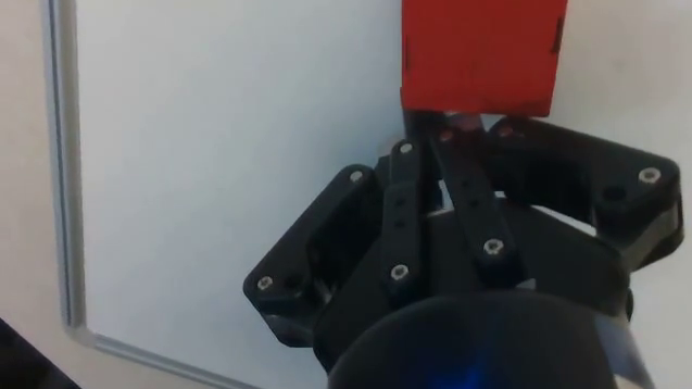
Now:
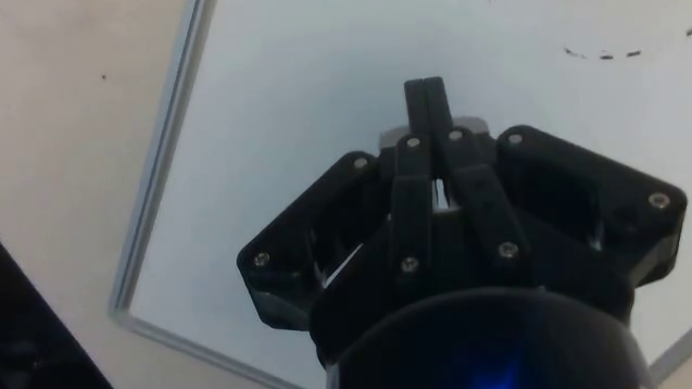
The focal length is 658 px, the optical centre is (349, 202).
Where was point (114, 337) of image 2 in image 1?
[82, 354]
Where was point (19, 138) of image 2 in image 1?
out of view
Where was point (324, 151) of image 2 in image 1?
[261, 120]
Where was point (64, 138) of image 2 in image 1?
out of view
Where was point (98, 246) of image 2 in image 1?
[32, 257]
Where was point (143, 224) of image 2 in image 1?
[70, 229]
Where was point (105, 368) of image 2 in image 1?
[84, 386]
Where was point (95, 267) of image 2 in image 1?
[36, 281]
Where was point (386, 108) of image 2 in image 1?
[328, 53]
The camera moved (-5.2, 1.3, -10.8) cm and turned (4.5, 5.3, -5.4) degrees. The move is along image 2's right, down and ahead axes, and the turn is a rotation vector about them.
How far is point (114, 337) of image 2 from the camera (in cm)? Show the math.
Same point in image 1: (82, 354)
Lens distortion: small
Corrected for the turn = (82, 354) rotated by (-4.5, -5.3, 5.4) degrees = (-15, 387)
Shift in x = -15 - 114 = -129 px
Pixels from centre = -15 - 349 = -364 px
Depth = (focal length * move right - pixels from centre * move ahead) / shift = (658 * (-5.2) - (-364) * (-10.8)) / (-129) = (-3421.6 - 3931.2) / (-129) = -7352.8 / (-129) = 57.0 cm
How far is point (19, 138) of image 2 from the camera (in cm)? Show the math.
Same point in image 1: out of view, so can't triangulate
Depth: about 46.5 cm
